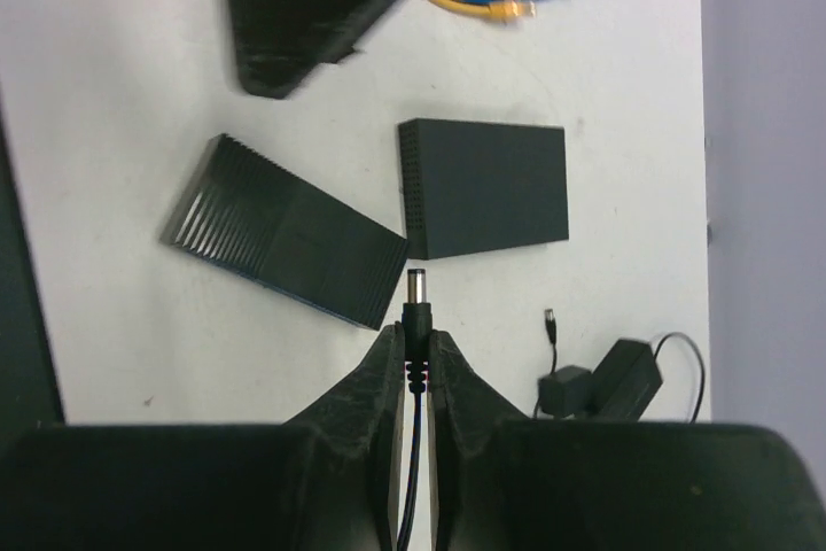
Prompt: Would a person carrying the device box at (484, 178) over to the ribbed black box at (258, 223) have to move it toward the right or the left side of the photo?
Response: left

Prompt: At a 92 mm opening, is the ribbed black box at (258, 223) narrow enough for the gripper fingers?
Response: yes

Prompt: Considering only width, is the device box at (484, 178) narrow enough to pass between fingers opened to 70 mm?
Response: no

